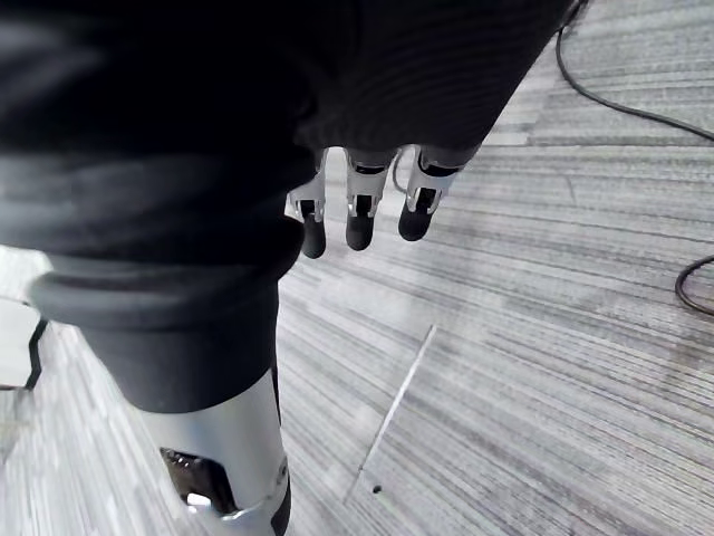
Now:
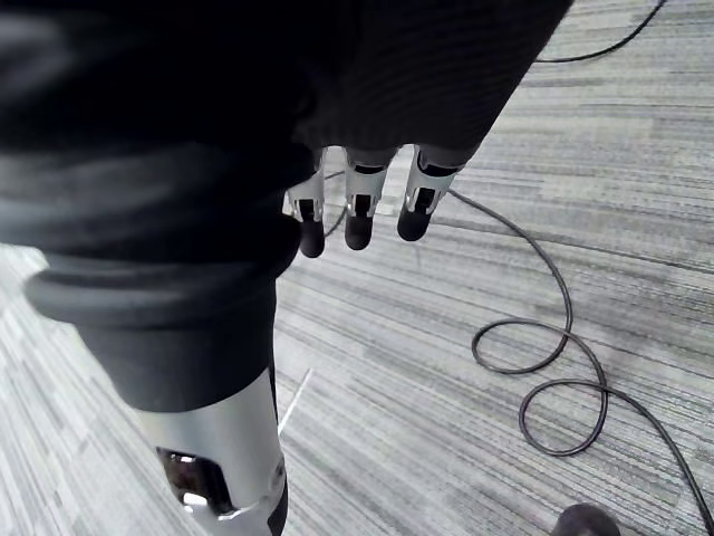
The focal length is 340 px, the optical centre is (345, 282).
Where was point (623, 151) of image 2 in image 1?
out of view
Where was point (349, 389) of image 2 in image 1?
[487, 345]
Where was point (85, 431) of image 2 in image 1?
hidden
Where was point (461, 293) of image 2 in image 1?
[638, 223]
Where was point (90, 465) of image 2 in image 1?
hidden
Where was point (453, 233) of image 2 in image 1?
[619, 154]
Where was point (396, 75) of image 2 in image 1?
on the gripper
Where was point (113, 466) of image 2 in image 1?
hidden
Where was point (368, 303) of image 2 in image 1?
[504, 246]
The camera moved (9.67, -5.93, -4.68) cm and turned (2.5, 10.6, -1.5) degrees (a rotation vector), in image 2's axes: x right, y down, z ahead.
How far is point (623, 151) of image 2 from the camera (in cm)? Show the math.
Same point in image 1: out of view, so can't triangulate
Estimated depth ≈ 47.7 cm
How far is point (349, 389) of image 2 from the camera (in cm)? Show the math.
Same point in image 1: (487, 345)
Lens distortion: small
With the camera's turn undone = (487, 345) rotated by (-2.5, -10.6, 1.5) degrees = (417, 359)
Parallax in x = 417 - 349 = 68 px
Pixels from centre = 417 - 345 = 72 px
Depth = (focal length * move right - pixels from centre * move ahead) / parallax = (340 * 9.67 - 72 * (-4.68)) / 68 = (3287.8 - (-336.96)) / 68 = 3624.76 / 68 = 53.3 cm
